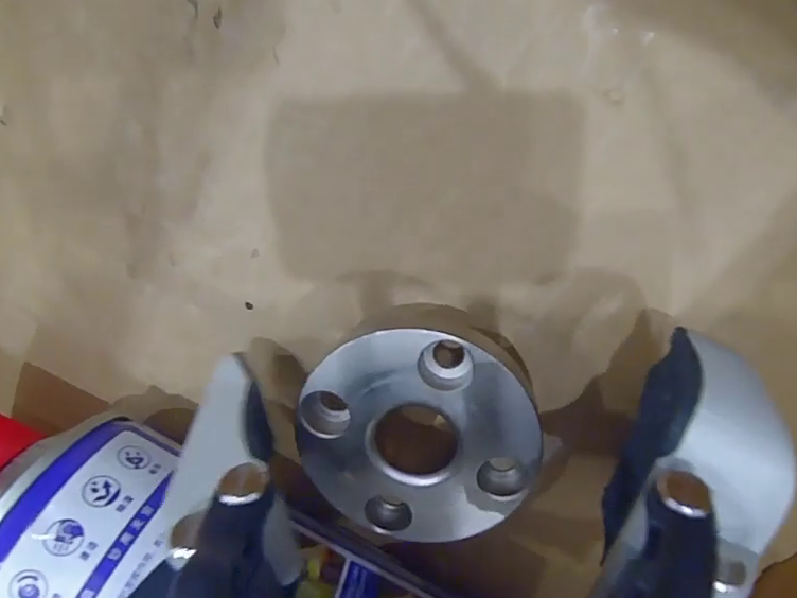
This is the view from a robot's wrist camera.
Does a 40 mm opening suffice to grasp the round metal flange @ [418, 428] across its width?
a: Yes b: No
Answer: b
how far away is the spray can @ [51, 529] from the round metal flange @ [418, 428]
a: 41 mm b: 77 mm
Answer: b
At what distance from the camera does the round metal flange @ [418, 428] appear?
a: 27 mm b: 13 mm c: 122 mm d: 57 mm
Answer: c
